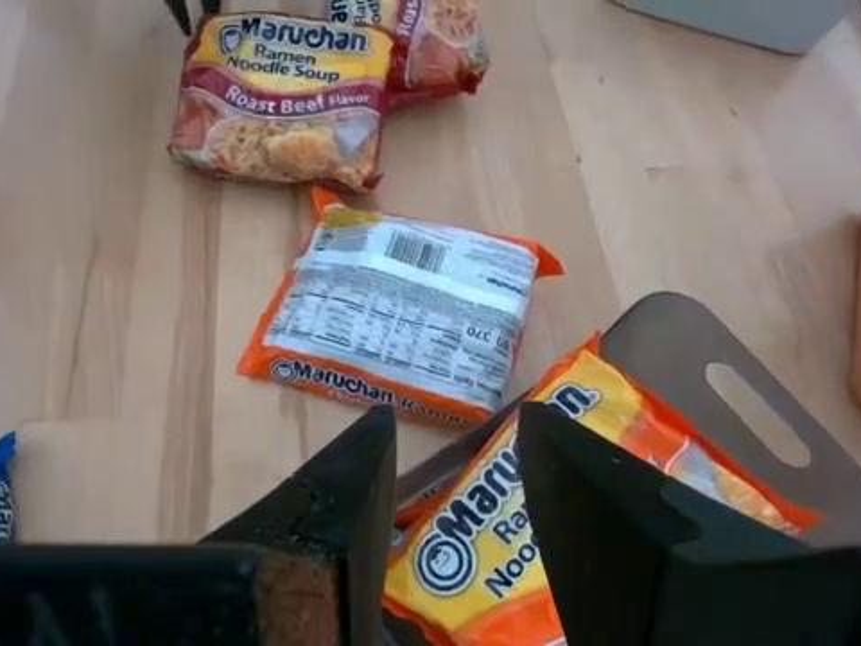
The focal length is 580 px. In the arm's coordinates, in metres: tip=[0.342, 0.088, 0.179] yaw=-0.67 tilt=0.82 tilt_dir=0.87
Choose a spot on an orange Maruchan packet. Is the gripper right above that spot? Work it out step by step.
Orange Maruchan packet: at (478, 539)
Spot straight below the gripper: (416, 526)
Gap right in the image ~ 0.023 m
Gap up in the image ~ -0.005 m
Image right, in the arm's axes = (cos(yaw), sin(yaw)) = (cos(-0.67), sin(-0.67)) = (0.784, -0.621)
Image up, in the arm's axes = (-sin(yaw), cos(yaw)) = (0.621, 0.784)
Move = gap right * image right + gap up * image up = 0.023 * (0.784, -0.621) + (-0.005) * (0.621, 0.784) = (0.015, -0.018) m
Goal = tip + move = (0.342, 0.088) + (0.015, -0.018) = (0.357, 0.070) m
Distance to move = sqrt(0.015**2 + (-0.018)**2) = 0.023 m
Lined up (within 0.02 m)? 0.023 >= 0.02, so no
